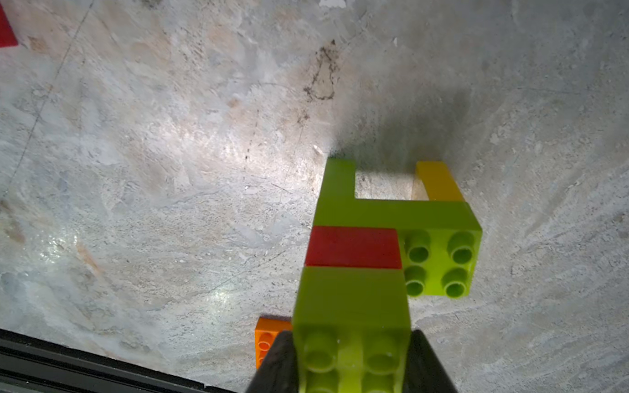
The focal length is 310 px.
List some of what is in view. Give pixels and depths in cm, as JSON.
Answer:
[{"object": "part-built giraffe", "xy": [440, 214], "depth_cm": 11.7}]

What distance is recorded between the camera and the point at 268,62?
144 millimetres

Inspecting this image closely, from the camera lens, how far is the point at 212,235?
200 mm

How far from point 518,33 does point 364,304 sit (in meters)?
0.130

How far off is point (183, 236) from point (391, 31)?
16.4 cm

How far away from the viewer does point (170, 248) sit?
208mm

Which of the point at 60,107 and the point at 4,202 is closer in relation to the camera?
the point at 60,107

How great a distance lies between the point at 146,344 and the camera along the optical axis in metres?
0.260

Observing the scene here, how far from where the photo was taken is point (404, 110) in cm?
14.8

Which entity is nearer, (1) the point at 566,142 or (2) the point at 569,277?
(1) the point at 566,142

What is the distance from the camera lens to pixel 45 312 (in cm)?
25.2

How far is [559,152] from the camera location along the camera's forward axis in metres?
0.150

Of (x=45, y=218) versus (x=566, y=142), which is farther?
(x=45, y=218)

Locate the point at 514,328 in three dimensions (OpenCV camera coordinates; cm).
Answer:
(14.6, 8.9, 21.7)

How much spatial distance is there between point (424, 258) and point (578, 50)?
0.384 feet

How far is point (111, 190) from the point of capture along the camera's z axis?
0.627 feet

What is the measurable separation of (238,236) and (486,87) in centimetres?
16.0

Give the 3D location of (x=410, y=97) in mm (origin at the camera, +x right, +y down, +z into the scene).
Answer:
(48, -46, 144)
